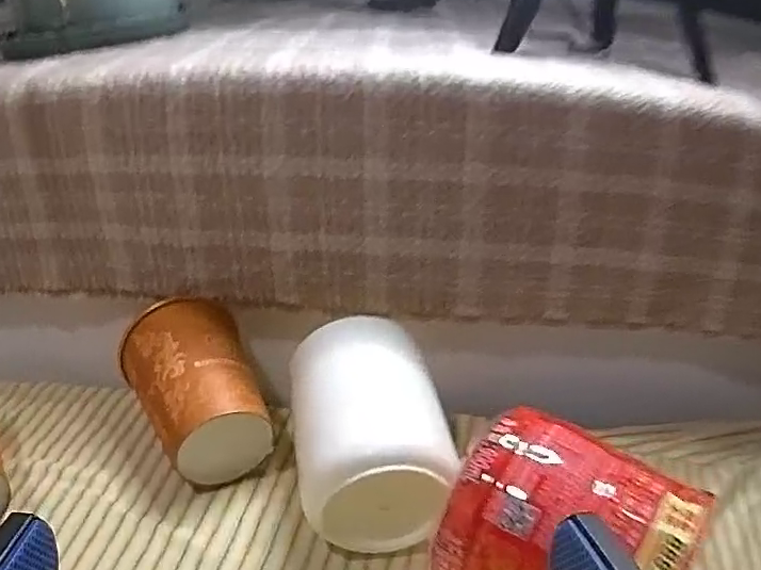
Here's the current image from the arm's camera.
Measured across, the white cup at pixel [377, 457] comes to three inches.
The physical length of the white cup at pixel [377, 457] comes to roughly four inches.
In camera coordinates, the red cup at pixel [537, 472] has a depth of nine inches.
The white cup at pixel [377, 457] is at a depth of ten inches.
